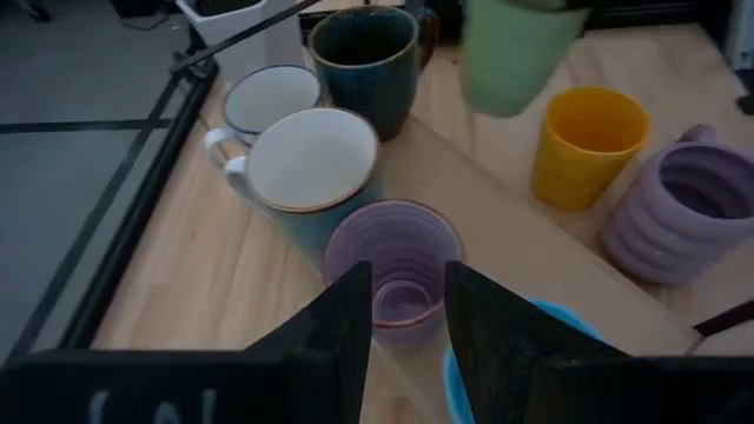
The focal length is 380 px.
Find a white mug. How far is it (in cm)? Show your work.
Location: (278, 90)
Edges: (204, 141), (310, 71)
Size in the image = √((310 - 204)² + (141 - 71)²) = 127 px
Real size ≈ 10.7 cm
Depth = focal length × real size / size in the image = 380 × 10.7 / 127 = 32.0 cm
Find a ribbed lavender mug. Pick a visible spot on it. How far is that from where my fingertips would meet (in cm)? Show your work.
Where the fingertips would meet: at (415, 282), depth ≈ 11.0 cm
Ribbed lavender mug: at (681, 219), depth ≈ 27.7 cm
Ahead = object depth - fingertip depth = 27.7 - 11.0 = 16.7 cm
Right of the fingertips ≈ 21.2 cm
Down from the fingertips ≈ -1.6 cm
Distance = √(ahead² + right² + down²) = √(16.7² + 21.2² + (-1.6)²) = 27.0 cm
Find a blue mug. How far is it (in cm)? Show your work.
Location: (372, 45)
Edges: (309, 37), (417, 79)
Size in the image = √((417 - 309)² + (79 - 37)²) = 116 px
Real size ≈ 10.5 cm
Depth = focal length × real size / size in the image = 380 × 10.5 / 116 = 34.4 cm
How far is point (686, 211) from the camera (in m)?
0.271
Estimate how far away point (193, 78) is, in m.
0.579
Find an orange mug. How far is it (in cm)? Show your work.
Location: (595, 125)
Edges: (567, 210), (608, 88)
Size in the image = √((608 - 567)² + (210 - 88)²) = 129 px
Real size ≈ 12.2 cm
Depth = focal length × real size / size in the image = 380 × 12.2 / 129 = 35.9 cm
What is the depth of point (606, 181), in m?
0.353
